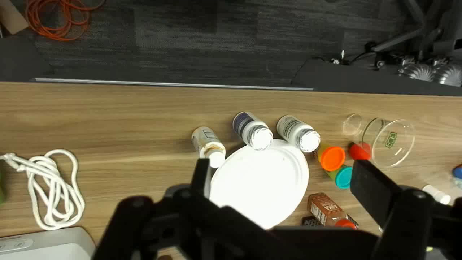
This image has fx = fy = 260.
Judging by the image, how wide do you think the white bottle at pixel (209, 146) is, in millimeters? The real-world width of the white bottle at pixel (209, 146) is close to 39mm.
Guess how far the white bottle at pixel (209, 146) is from the lens. In millimeters, please. Measured from the camera, the white bottle at pixel (209, 146) is 404mm away.
